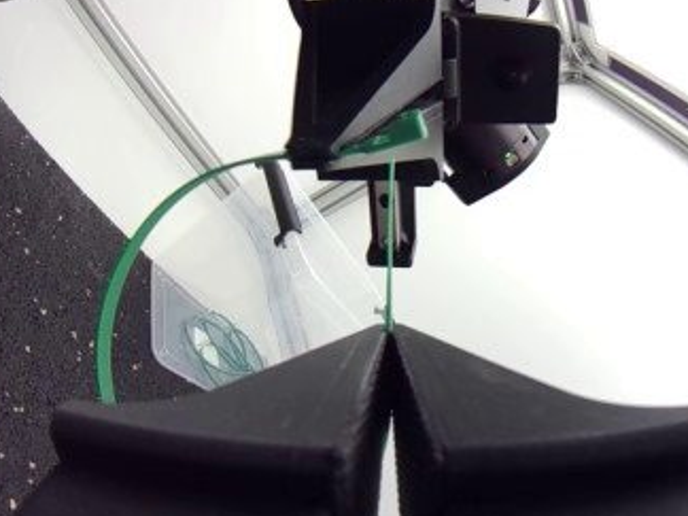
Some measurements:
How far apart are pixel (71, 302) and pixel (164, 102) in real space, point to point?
Approx. 497 millimeters
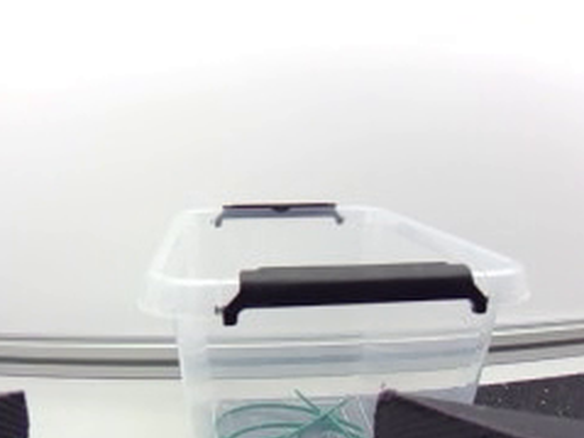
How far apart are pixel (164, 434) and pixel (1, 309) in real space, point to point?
Approx. 290 millimeters
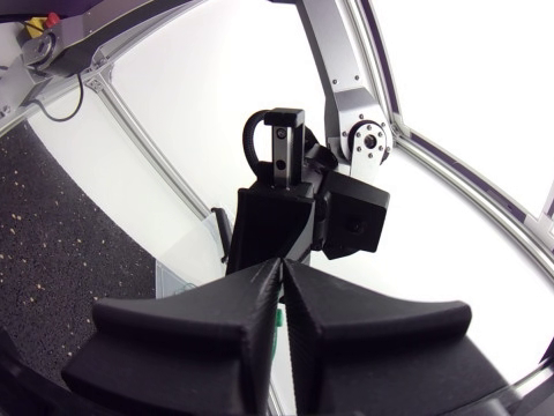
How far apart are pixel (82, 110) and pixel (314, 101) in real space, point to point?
Approx. 676 millimeters
